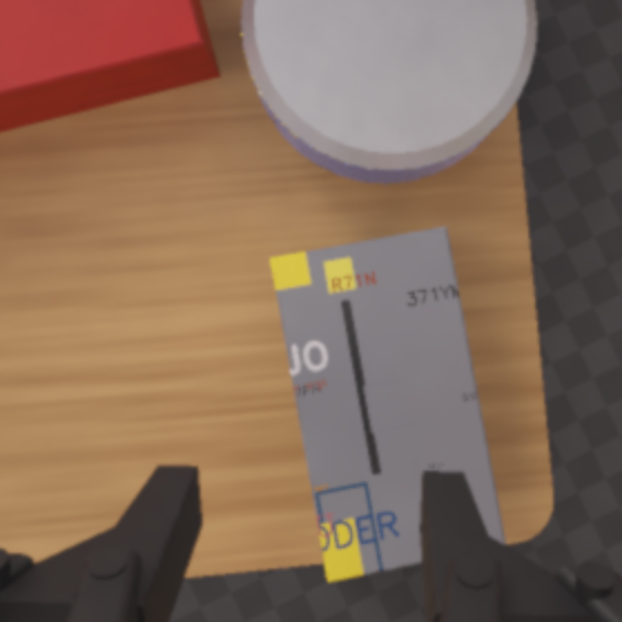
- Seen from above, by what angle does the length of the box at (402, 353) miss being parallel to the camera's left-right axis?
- around 80°
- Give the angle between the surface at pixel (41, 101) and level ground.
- around 90°
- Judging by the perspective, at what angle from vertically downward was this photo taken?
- around 3°
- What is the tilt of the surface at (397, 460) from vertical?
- around 90°
